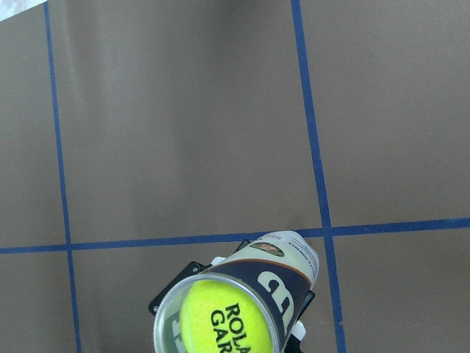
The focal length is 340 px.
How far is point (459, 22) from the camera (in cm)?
33.7
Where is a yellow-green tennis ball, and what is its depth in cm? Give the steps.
Position in the image: (221, 320)
Endpoints: (180, 316), (263, 316)
Size in pixels = 263 − 180 = 83 px
Actual size ≈ 4.7 cm
Depth = focal length × actual size ÷ size in pixels = 340 × 4.7 ÷ 83 = 19.3 cm
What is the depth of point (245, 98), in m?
0.423
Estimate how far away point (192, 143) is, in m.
0.452
